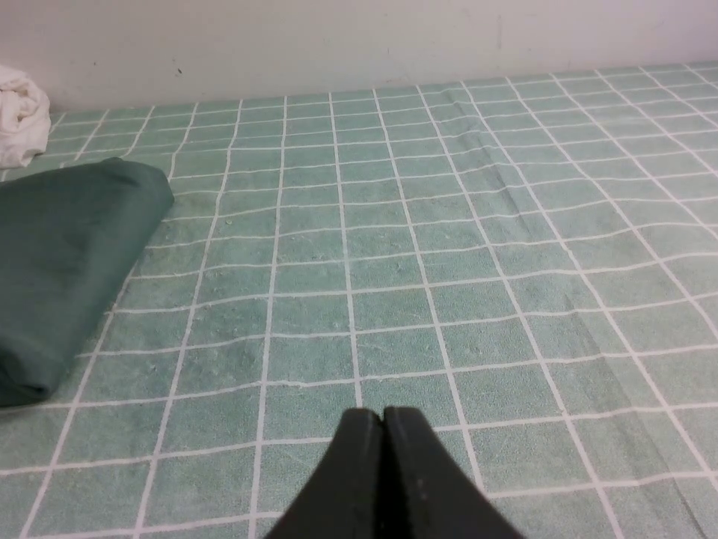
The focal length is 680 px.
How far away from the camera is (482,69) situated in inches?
29.54

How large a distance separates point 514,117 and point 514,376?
37.3 cm

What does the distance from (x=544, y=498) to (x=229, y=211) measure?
325 millimetres

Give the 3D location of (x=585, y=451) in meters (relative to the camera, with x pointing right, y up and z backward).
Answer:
(0.100, -0.080, -0.299)

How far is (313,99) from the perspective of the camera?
2.414ft

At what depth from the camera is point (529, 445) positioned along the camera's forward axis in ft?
1.00

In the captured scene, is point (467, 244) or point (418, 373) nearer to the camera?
point (418, 373)

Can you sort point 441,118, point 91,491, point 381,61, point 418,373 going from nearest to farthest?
point 91,491
point 418,373
point 441,118
point 381,61

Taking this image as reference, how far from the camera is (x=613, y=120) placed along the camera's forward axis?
0.63 meters

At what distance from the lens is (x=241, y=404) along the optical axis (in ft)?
1.11

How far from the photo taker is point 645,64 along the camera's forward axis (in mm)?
755

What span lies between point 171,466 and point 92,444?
0.145 feet

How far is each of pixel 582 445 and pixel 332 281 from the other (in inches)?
7.29

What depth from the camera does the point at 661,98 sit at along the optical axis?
666 millimetres

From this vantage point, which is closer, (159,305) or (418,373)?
(418,373)

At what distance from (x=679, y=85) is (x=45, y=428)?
0.66m

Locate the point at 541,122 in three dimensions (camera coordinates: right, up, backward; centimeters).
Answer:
(16.9, 13.7, -63.4)

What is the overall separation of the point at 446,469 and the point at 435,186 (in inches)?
17.87

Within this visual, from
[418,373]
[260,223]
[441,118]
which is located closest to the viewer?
[418,373]

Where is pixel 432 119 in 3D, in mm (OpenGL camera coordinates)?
(71, 145, -659)

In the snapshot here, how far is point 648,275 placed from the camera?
0.41m

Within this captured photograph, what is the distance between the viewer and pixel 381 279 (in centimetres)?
42.6
